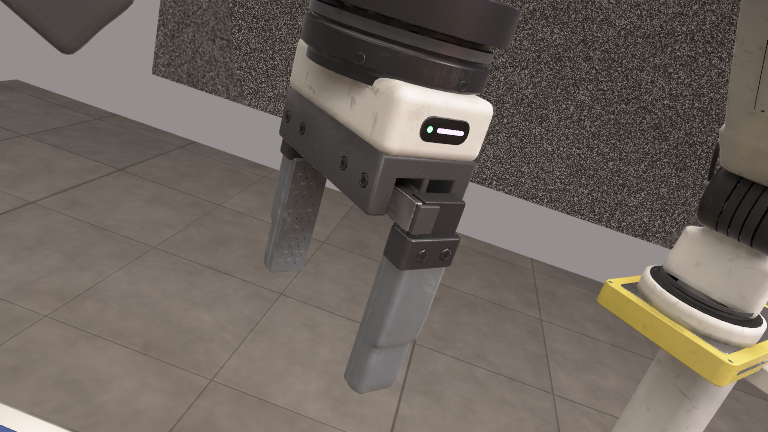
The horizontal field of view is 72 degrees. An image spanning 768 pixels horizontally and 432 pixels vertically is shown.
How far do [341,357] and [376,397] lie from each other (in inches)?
8.68

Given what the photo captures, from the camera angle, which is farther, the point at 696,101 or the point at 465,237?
the point at 696,101

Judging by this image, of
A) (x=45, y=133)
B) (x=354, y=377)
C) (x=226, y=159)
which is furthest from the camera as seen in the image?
(x=226, y=159)

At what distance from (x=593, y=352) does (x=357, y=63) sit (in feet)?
8.903

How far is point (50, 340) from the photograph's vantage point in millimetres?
1663

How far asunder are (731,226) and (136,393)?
1580 mm

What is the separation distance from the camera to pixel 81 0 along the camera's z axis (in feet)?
0.409

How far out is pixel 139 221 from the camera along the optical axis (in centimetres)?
247.2

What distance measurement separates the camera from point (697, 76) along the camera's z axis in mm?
4084

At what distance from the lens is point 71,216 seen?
2.346 meters

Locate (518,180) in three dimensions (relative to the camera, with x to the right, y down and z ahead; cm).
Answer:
(117.2, -30.9, 461.3)

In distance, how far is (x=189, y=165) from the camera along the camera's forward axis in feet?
10.634

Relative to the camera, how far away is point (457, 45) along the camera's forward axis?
152 mm

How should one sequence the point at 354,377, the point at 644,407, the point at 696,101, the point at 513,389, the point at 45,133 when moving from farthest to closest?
1. the point at 696,101
2. the point at 45,133
3. the point at 513,389
4. the point at 644,407
5. the point at 354,377

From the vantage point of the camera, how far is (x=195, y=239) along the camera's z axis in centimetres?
246.8

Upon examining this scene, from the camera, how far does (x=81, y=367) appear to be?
160.1 centimetres

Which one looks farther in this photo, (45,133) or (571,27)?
(571,27)

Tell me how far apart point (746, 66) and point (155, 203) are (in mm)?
2665

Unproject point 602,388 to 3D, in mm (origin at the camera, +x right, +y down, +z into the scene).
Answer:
(950, 750, 2301)

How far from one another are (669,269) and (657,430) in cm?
26.7

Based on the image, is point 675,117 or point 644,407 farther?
point 675,117

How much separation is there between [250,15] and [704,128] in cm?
386.5

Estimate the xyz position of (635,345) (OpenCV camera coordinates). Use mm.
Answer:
(1308, 674, 2754)
